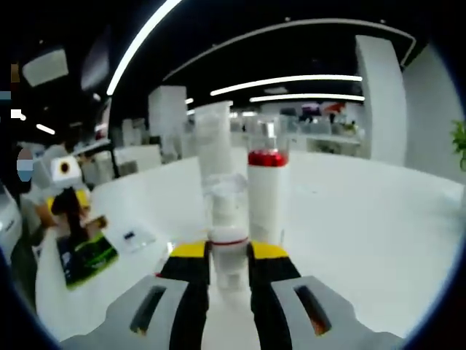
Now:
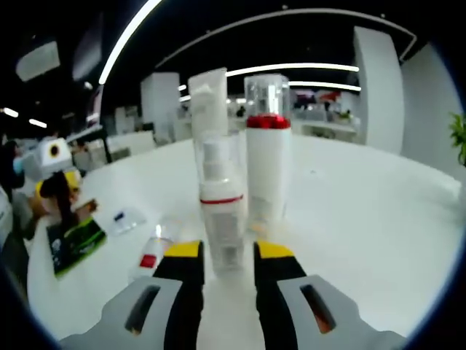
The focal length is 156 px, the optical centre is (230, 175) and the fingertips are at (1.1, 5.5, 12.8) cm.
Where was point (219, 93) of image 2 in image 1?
[223, 125]
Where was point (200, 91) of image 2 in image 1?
[206, 120]
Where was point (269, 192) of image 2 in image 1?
[268, 222]
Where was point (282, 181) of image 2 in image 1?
[279, 212]
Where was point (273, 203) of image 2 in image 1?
[271, 231]
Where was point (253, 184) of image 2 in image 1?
[253, 213]
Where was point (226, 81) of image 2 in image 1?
[229, 111]
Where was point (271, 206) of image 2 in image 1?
[270, 234]
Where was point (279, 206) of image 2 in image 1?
[277, 234]
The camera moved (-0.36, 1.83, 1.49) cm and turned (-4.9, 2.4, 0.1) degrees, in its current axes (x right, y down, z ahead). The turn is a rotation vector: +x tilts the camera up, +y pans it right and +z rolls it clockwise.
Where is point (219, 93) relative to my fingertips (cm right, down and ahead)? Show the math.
Match in image 1: (223, 125)
Lens distortion: too large to triangulate
Depth ≈ 15.1 cm
Right of the camera ≈ -1.2 cm
Down from the camera ≈ -8.8 cm
From the fingertips = (right, down, depth) - fingertips = (-1.2, -8.8, 15.1) - (1.1, 5.5, 12.8) = (-2.3, -14.3, 2.3) cm
Would closing now pinch that exact spot? no
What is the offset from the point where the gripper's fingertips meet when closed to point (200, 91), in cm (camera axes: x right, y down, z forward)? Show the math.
Match in image 1: (206, 120)
Lens distortion: too large to triangulate
Depth ≈ 15.9 cm
Right of the camera ≈ -3.5 cm
Down from the camera ≈ -9.7 cm
From the fingertips = (right, down, depth) - fingertips = (-3.5, -9.7, 15.9) - (1.1, 5.5, 12.8) = (-4.6, -15.2, 3.1) cm
Would closing now pinch that exact spot? no
